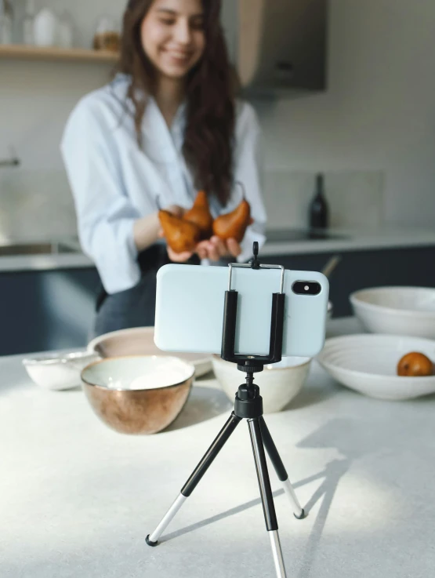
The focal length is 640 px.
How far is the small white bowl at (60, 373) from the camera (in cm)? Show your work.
Opposite edges: (24, 366), (98, 357)
Actual span ≈ 11.1 cm
Span in the image = √((98 − 24)² + (366 − 357)²) = 75 px
Depth = focal length × actual span ÷ span in the image = 640 × 11.1 ÷ 75 = 94.7 cm
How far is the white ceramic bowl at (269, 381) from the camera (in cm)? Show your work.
Opposite edges: (212, 367), (309, 369)
Actual span ≈ 13.1 cm
Span in the image = √((309 − 212)² + (369 − 367)²) = 97 px
Depth = focal length × actual span ÷ span in the image = 640 × 13.1 ÷ 97 = 86.4 cm
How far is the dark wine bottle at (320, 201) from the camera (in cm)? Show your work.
Opposite edges: (318, 173), (318, 230)
Actual span ≈ 29.7 cm
Span in the image = 230 − 173 = 57 px
Depth = focal length × actual span ÷ span in the image = 640 × 29.7 ÷ 57 = 333.5 cm
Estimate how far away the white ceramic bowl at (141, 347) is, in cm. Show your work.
Opposite edges: (90, 341), (212, 367)
Actual span ≈ 20.7 cm
Span in the image = √((212 − 90)² + (367 − 341)²) = 125 px
Depth = focal length × actual span ÷ span in the image = 640 × 20.7 ÷ 125 = 106.0 cm
